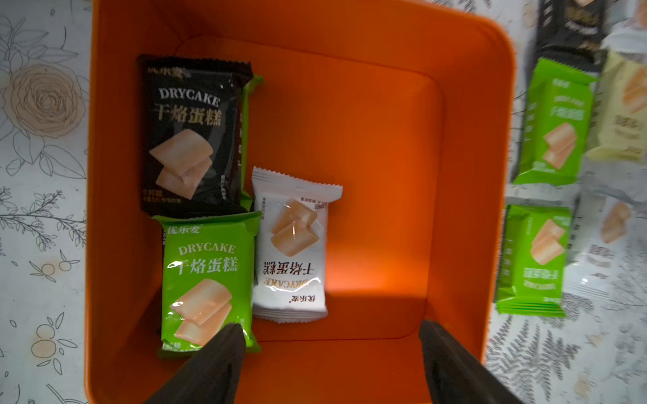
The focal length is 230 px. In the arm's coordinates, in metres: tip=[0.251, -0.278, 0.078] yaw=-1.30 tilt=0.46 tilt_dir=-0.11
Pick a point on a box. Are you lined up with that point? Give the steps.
Box: at (472, 174)
Going straight down, the gripper lands at: (312, 284)
Error right in the picture: about 0.099 m
Error up in the picture: about 0.065 m
Picture right, in the arm's axes = (cos(yaw), sin(yaw)) = (cos(-1.30), sin(-1.30)) = (0.267, -0.964)
Picture up, in the arm's axes = (-sin(yaw), cos(yaw)) = (0.964, 0.267)
Move = error right * picture right + error up * picture up = 0.099 * (0.267, -0.964) + 0.065 * (0.964, 0.267) = (0.089, -0.078) m
Target = tip + move = (0.251, -0.278) + (0.089, -0.078) = (0.340, -0.356) m
Length of the move = sqrt(0.089^2 + (-0.078)^2) = 0.118 m
Lined up (within 0.02 m)? 0.118 >= 0.02, so no
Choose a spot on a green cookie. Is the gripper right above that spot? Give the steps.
Green cookie: at (208, 279)
Going straight down, the gripper lands at: (312, 284)
Error right in the picture: about -0.057 m
Error up in the picture: about 0.012 m
Picture right, in the arm's axes = (cos(yaw), sin(yaw)) = (cos(-1.30), sin(-1.30)) = (0.267, -0.964)
Picture up, in the arm's axes = (-sin(yaw), cos(yaw)) = (0.964, 0.267)
Move = error right * picture right + error up * picture up = -0.057 * (0.267, -0.964) + 0.012 * (0.964, 0.267) = (-0.004, 0.058) m
Target = tip + move = (0.251, -0.278) + (-0.004, 0.058) = (0.247, -0.220) m
Length of the move = sqrt((-0.004)^2 + 0.058^2) = 0.058 m
Lined up (within 0.02 m)? 0.058 >= 0.02, so no
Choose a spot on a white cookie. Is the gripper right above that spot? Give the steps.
White cookie: at (293, 245)
Going straight down, the gripper lands at: (312, 284)
Error right in the picture: about -0.012 m
Error up in the picture: about 0.024 m
Picture right, in the arm's axes = (cos(yaw), sin(yaw)) = (cos(-1.30), sin(-1.30)) = (0.267, -0.964)
Picture up, in the arm's axes = (-sin(yaw), cos(yaw)) = (0.964, 0.267)
Move = error right * picture right + error up * picture up = -0.012 * (0.267, -0.964) + 0.024 * (0.964, 0.267) = (0.020, 0.018) m
Target = tip + move = (0.251, -0.278) + (0.020, 0.018) = (0.271, -0.260) m
Length of the move = sqrt(0.020^2 + 0.018^2) = 0.027 m
Lined up (within 0.02 m)? 0.027 >= 0.02, so no
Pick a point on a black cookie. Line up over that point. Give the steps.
Black cookie: at (194, 136)
Going straight down, the gripper lands at: (312, 284)
Error right in the picture: about -0.061 m
Error up in the picture: about 0.081 m
Picture right, in the arm's axes = (cos(yaw), sin(yaw)) = (cos(-1.30), sin(-1.30)) = (0.267, -0.964)
Picture up, in the arm's axes = (-sin(yaw), cos(yaw)) = (0.964, 0.267)
Move = error right * picture right + error up * picture up = -0.061 * (0.267, -0.964) + 0.081 * (0.964, 0.267) = (0.062, 0.080) m
Target = tip + move = (0.251, -0.278) + (0.062, 0.080) = (0.313, -0.198) m
Length of the move = sqrt(0.062^2 + 0.080^2) = 0.101 m
Already lined up (within 0.02 m)? 0.101 >= 0.02, so no
